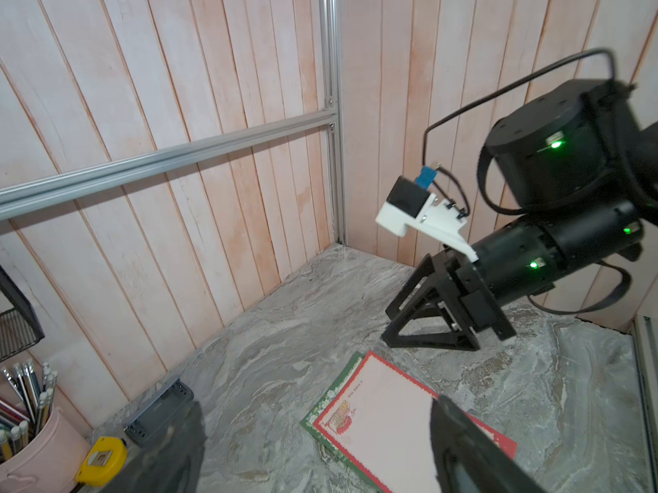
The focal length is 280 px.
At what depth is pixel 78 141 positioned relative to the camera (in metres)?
0.389

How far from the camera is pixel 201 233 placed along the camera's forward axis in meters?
0.560

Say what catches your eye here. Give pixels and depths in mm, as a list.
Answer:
- red-bordered sheet (382, 421): 436 mm

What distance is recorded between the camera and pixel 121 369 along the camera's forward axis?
47.9cm

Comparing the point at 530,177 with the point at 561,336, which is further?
the point at 561,336

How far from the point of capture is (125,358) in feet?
1.585

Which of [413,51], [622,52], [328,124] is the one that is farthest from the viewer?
[328,124]

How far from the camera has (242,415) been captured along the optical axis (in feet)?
1.508

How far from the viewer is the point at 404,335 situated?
265mm

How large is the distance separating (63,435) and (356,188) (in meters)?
0.773

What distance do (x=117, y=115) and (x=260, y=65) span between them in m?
0.297

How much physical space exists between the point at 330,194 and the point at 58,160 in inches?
24.25

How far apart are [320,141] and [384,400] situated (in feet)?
2.016

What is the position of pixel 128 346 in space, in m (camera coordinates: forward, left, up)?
(0.486, 0.366, -0.171)

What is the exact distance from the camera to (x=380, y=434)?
42.1 centimetres

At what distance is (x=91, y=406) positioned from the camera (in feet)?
1.472

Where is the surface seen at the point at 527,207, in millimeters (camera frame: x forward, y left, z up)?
(218, -151, 28)

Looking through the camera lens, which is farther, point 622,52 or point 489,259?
point 622,52
